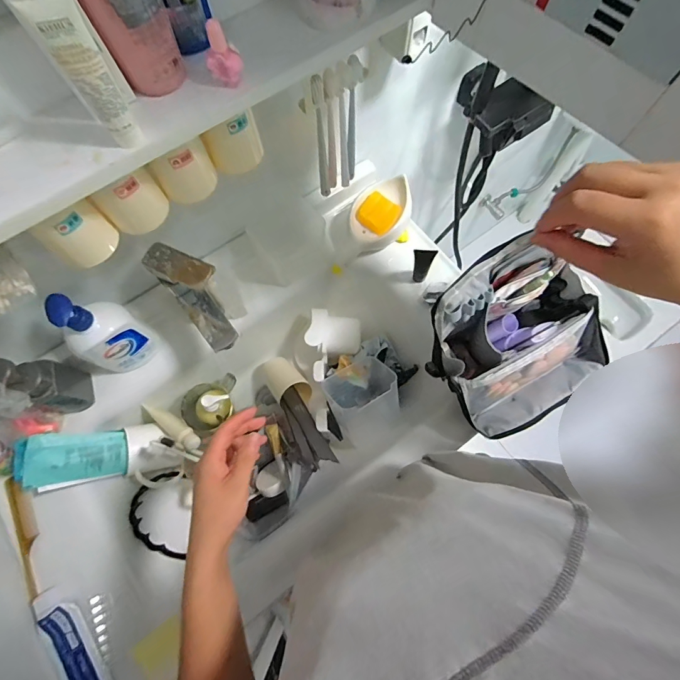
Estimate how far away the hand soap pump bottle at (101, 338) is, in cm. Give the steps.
Edge pixels: (44, 302), (155, 353)
True size ≈ 17.0 cm
Size in the image = sqrt((155 - 44)^2 + (353 - 302)^2) = 122 px
Focal length ≈ 380 px
Distance from the camera = focal length * true size / size in the image = 380 * 17.0 / 122 = 53.0 cm
